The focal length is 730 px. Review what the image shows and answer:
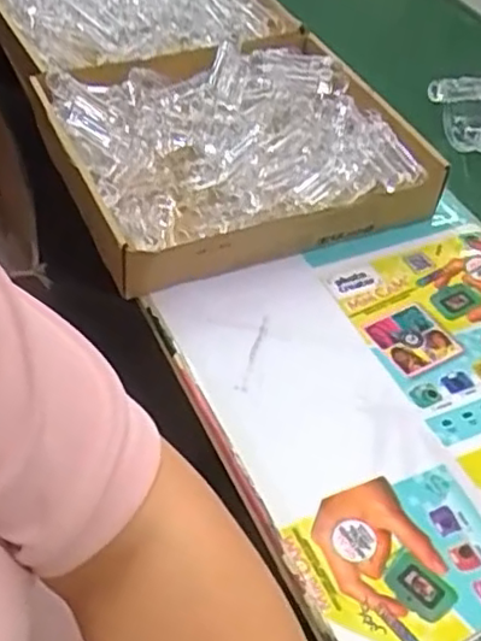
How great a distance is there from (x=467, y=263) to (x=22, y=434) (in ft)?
1.65

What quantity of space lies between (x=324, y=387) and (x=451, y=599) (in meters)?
0.18

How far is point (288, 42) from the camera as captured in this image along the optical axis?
85.4 centimetres

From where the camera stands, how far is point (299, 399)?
0.55 meters

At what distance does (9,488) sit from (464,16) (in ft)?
3.65

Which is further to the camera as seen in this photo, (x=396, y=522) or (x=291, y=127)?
(x=291, y=127)

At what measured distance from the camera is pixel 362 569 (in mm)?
457

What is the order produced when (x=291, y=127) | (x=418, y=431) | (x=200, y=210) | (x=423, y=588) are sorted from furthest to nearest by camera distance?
(x=291, y=127) → (x=200, y=210) → (x=418, y=431) → (x=423, y=588)

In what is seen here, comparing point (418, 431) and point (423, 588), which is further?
point (418, 431)

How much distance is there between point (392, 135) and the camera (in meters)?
0.70

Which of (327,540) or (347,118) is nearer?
(327,540)

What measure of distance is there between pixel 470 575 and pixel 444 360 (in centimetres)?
18.1

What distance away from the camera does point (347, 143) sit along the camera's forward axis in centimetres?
68.0

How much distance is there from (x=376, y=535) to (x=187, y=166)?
0.40m

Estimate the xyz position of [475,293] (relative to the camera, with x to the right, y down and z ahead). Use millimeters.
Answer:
(205, -23, 643)

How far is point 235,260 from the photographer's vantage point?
2.071 ft

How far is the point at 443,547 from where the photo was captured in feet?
1.55

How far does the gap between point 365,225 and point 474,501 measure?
277 millimetres

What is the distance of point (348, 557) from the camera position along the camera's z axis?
1.518ft

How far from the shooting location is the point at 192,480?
31.5cm

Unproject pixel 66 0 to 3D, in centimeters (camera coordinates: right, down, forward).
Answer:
(-20.2, -37.1, 87.3)

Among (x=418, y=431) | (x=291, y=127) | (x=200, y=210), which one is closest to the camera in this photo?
(x=418, y=431)

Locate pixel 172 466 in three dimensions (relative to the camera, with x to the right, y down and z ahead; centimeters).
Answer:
(-2.9, 6.3, 31.4)
